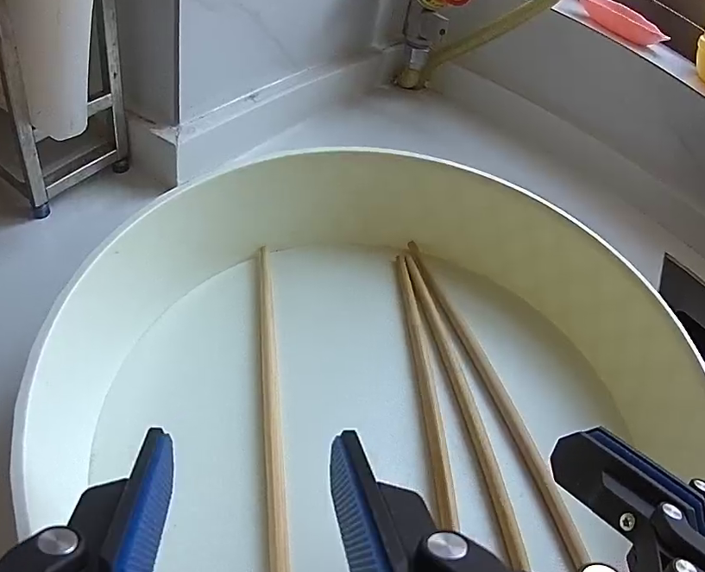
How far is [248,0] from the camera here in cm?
31.3

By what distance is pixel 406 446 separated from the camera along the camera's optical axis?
22.1 centimetres

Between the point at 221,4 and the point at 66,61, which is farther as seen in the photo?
the point at 221,4

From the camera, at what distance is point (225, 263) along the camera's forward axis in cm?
26.2

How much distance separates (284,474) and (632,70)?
0.463 metres

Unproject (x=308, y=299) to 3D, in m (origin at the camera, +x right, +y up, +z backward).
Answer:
(-0.022, -0.007, -0.264)

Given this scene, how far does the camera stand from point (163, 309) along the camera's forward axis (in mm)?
236

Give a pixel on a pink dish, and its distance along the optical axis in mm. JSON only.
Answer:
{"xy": [622, 15], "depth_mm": 412}

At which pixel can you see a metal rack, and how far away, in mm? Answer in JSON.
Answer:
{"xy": [12, 104], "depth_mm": 236}

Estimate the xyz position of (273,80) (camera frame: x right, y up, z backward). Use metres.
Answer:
(-0.057, 0.162, -0.390)

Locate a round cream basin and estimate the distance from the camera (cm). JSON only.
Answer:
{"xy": [72, 337], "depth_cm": 16.9}

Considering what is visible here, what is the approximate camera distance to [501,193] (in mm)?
277

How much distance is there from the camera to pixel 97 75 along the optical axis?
0.290 m

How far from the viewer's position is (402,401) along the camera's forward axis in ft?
0.773

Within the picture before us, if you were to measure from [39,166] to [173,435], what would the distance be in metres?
0.197

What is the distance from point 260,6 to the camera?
32.6cm

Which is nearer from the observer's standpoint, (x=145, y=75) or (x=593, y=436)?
(x=593, y=436)

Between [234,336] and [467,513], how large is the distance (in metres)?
0.132

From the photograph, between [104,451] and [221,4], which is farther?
[221,4]

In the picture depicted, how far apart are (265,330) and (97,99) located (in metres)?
0.188
